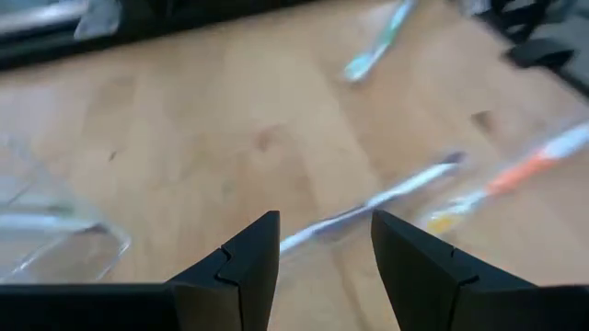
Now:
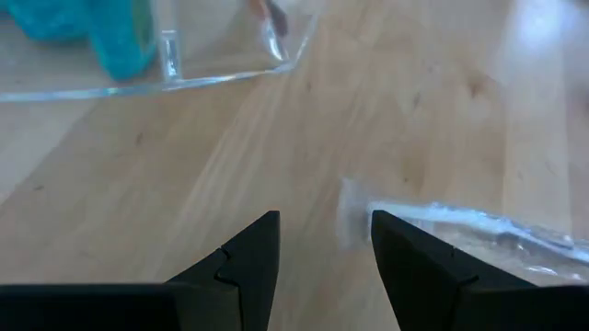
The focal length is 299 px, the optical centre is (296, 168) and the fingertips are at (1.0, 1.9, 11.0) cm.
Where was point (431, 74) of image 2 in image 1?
[228, 161]
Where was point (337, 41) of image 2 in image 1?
[153, 197]
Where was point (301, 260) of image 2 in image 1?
out of view
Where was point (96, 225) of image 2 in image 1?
out of view
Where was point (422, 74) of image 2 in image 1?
[222, 166]
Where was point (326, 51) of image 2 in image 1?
[149, 211]
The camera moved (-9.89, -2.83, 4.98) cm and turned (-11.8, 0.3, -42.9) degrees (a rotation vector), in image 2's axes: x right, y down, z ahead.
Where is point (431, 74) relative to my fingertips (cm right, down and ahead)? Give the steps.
Match in image 1: (228, 161)
Lens distortion: small
Corrected for the turn = (228, 161) rotated by (11.8, -0.3, 42.9) degrees = (270, 56)
Parallax in x = 270 - 431 = -161 px
Pixels from centre = 270 - 296 = -26 px
Depth = (focal length * move right - pixels from centre * move ahead) / parallax = (299 * (-9.89) - (-26) * 4.98) / (-161) = (-2957.11 - (-129.48)) / (-161) = -2827.63 / (-161) = 17.6 cm
Right of the camera = (x - centre x) * depth / focal length = (431 - 296) * 17.6 / 299 = 7.9 cm
Down from the camera = (y - centre y) * depth / focal length = (74 - 168) * 17.6 / 299 = -5.5 cm
From the fingertips = (right, down, depth) - fingertips = (7.9, -5.5, 17.6) - (1.0, 1.9, 11.0) = (6.9, -7.4, 6.6) cm
Is that point where the fingertips would close? no
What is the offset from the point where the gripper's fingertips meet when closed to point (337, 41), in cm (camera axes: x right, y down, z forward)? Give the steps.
Match in image 1: (153, 197)
Lens distortion: small
Corrected for the turn = (153, 197) rotated by (11.8, -0.3, 42.9) degrees = (188, 31)
Parallax in x = 188 - 337 = -149 px
Pixels from centre = 188 - 296 = -108 px
Depth = (focal length * move right - pixels from centre * move ahead) / parallax = (299 * (-9.89) - (-108) * 4.98) / (-149) = (-2957.11 - (-537.84)) / (-149) = -2419.27 / (-149) = 16.2 cm
Right of the camera = (x - centre x) * depth / focal length = (337 - 296) * 16.2 / 299 = 2.2 cm
Down from the camera = (y - centre y) * depth / focal length = (41 - 168) * 16.2 / 299 = -6.9 cm
From the fingertips = (right, down, depth) - fingertips = (2.2, -6.9, 16.2) - (1.0, 1.9, 11.0) = (1.2, -8.8, 5.2) cm
Is that point where the fingertips would close? no
